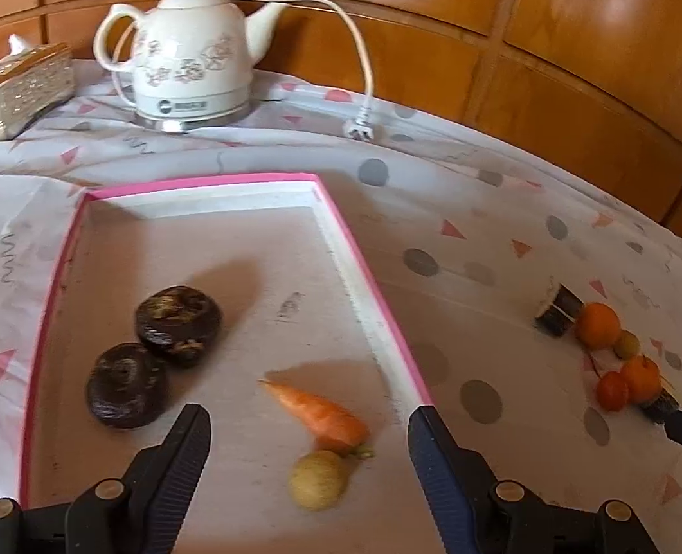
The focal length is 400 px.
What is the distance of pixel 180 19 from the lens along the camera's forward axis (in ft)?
1.101

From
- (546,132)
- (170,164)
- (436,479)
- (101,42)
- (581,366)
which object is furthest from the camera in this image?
(546,132)

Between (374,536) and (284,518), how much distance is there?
0.138 feet

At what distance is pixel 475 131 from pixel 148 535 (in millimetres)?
548

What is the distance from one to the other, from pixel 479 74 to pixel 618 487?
19.19 inches

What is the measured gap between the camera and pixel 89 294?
217 millimetres

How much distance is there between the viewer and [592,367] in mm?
268

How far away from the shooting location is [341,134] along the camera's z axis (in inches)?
17.46

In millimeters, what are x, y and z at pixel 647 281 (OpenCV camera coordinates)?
(389, -3, 388)

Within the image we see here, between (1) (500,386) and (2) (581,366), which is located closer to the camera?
(1) (500,386)

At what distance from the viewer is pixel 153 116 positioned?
1.307ft

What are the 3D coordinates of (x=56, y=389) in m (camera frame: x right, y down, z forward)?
(-0.151, 0.058, 0.164)

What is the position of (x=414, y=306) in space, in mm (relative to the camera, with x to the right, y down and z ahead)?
(51, 20, 267)

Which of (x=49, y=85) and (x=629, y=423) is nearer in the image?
(x=629, y=423)

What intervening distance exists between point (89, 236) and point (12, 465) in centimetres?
17.6

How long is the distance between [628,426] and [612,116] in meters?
0.429

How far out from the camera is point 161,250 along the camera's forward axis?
10.13 inches

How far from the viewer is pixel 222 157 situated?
1.120 feet

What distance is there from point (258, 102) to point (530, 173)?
1.220ft

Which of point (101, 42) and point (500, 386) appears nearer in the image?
point (500, 386)

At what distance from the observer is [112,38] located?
49.3 centimetres

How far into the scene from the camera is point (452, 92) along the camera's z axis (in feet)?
1.584

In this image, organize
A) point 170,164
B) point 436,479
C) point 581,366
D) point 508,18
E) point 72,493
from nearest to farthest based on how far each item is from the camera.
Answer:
point 436,479 → point 72,493 → point 581,366 → point 170,164 → point 508,18
